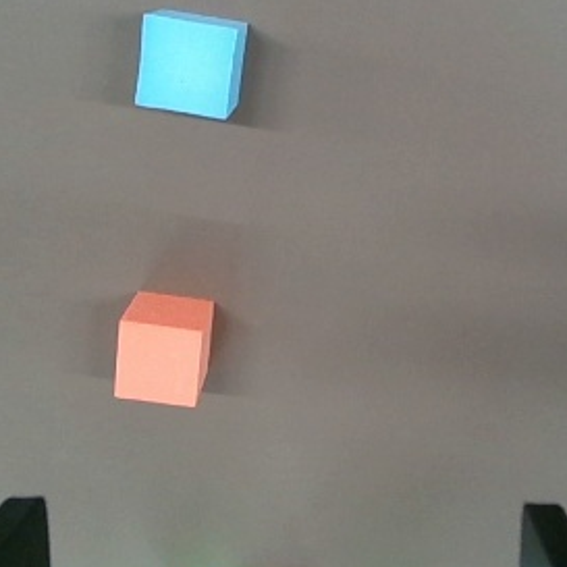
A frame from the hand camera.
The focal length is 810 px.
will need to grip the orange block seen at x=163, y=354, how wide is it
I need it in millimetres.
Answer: Maybe 65 millimetres.
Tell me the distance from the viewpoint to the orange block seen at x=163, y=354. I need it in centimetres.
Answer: It's 58.0 centimetres away.
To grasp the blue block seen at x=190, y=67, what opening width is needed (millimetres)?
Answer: Maybe 66 millimetres.
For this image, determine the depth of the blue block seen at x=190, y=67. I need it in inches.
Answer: The depth is 20.3 inches.
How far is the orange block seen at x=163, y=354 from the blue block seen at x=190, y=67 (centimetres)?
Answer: Somewhere around 20.7 centimetres.
